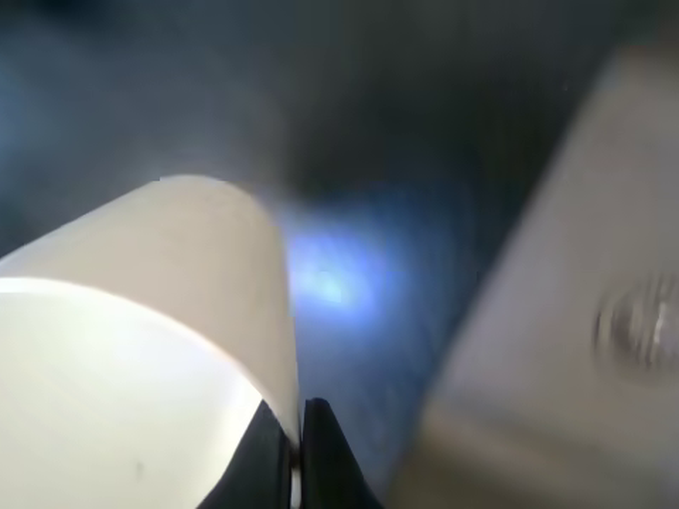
the surface at 337,325 depth value:
24.4cm.
d(the surface at 419,77, the surface at 21,195):
21.6cm.
the surface at 419,77 camera range:
21.0cm.
depth at the surface at 575,420:
24.8cm.
the surface at 620,477 to the surface at 96,289 depth separation:
18.6cm.
